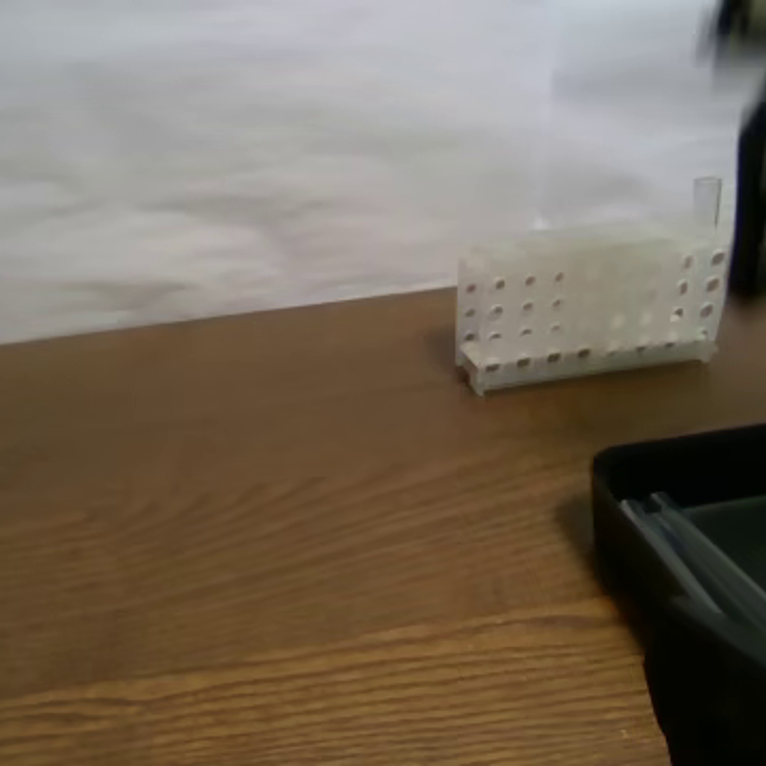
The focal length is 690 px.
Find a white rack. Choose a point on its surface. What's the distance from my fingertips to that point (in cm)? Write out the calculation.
Where the fingertips would meet: at (309, 638), depth ~ 9.7 cm
White rack: at (590, 309), depth ~ 46.7 cm
Forward = object depth - fingertip depth = 46.7 - 9.7 = 37.0 cm
Right of the fingertips ~ 19.1 cm
Down from the fingertips ~ -8.6 cm
Straight-line distance = sqrt(forward**2 + right**2 + down**2) = sqrt(37.0**2 + 19.1**2 + (-8.6)**2) = 42.5 cm
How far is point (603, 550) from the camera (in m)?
0.327
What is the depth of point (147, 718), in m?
0.280
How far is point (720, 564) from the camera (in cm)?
31.8
